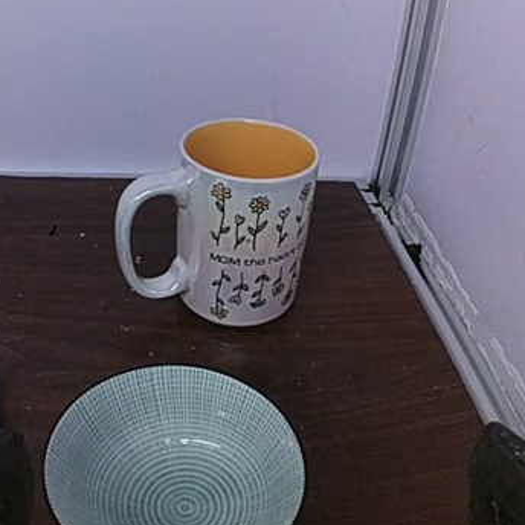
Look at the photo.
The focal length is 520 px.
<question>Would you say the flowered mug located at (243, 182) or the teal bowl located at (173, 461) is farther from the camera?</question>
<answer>flowered mug</answer>
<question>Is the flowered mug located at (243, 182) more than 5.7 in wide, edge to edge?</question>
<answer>No.</answer>
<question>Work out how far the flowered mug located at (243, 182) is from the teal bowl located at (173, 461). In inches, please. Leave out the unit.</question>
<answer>6.0</answer>
